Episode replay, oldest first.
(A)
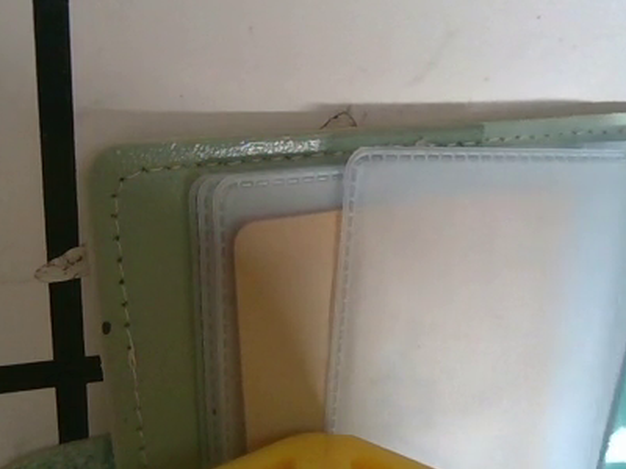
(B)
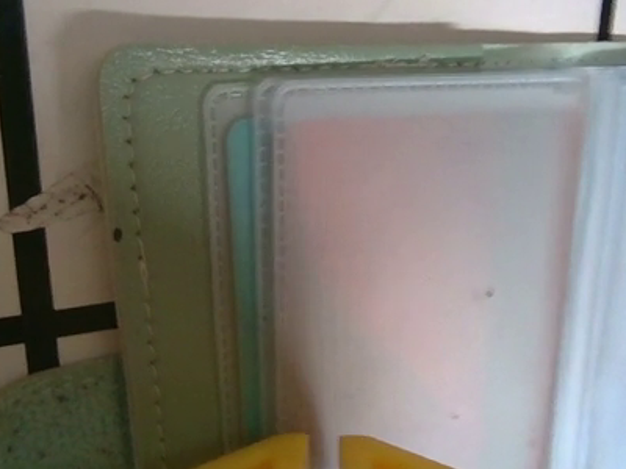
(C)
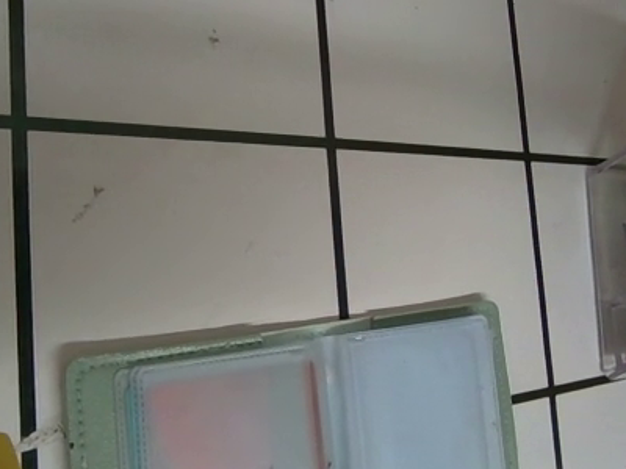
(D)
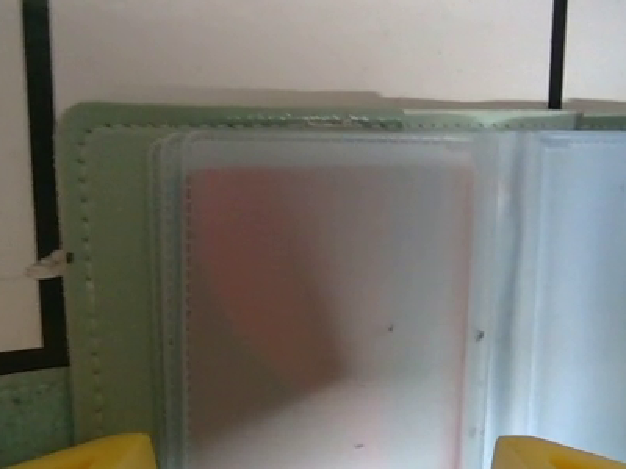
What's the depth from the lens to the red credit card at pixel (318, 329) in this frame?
~10.8 centimetres
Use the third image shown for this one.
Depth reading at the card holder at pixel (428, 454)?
~21.4 centimetres
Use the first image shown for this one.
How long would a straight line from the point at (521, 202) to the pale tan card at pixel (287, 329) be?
~4.2 centimetres
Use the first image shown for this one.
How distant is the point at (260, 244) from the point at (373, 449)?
~3.2 centimetres
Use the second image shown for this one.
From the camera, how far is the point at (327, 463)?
~10.0 centimetres
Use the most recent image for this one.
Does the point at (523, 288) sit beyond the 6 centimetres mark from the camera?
yes
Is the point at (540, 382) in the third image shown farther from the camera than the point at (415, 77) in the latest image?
yes
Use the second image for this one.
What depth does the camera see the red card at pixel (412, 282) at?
~10.0 centimetres
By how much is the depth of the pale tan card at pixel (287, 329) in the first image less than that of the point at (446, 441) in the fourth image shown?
3.6 centimetres
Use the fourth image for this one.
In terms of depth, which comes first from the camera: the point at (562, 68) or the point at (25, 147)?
the point at (25, 147)
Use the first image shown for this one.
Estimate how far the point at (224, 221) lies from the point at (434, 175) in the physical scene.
~3.2 centimetres
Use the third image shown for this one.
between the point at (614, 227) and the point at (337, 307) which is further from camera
the point at (614, 227)
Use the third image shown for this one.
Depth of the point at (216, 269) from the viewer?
~19.0 centimetres
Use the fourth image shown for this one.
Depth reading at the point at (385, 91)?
~11.4 centimetres
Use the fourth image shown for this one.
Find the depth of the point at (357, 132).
~10.8 centimetres
